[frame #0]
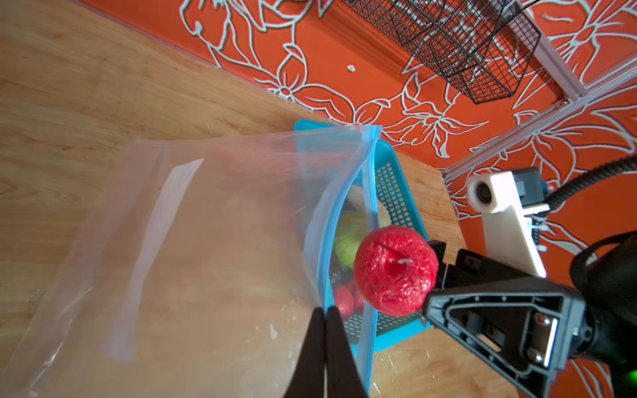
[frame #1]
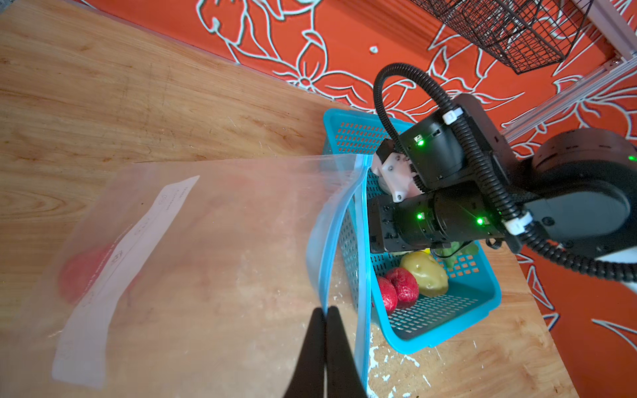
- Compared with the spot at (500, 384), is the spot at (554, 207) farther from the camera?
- no
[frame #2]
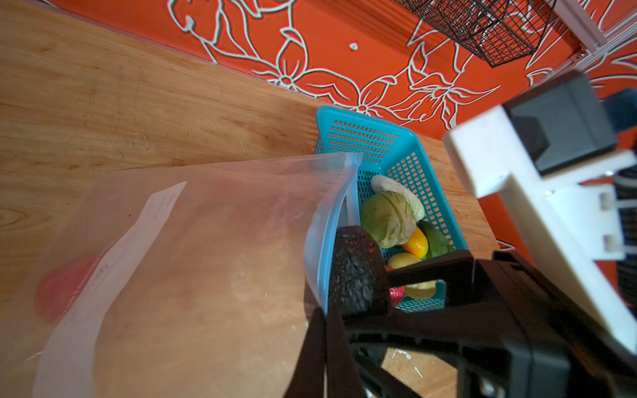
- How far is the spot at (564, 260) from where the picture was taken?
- approx. 81 mm
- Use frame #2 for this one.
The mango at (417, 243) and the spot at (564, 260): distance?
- approx. 367 mm
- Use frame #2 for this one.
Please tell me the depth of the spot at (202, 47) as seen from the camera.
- approx. 473 mm
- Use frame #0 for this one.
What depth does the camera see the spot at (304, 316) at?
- approx. 362 mm
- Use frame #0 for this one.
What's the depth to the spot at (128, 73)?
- approx. 390 mm
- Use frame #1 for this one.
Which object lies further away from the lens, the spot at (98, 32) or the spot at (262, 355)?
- the spot at (98, 32)
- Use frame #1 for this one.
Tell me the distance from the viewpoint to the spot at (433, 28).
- approx. 485 mm
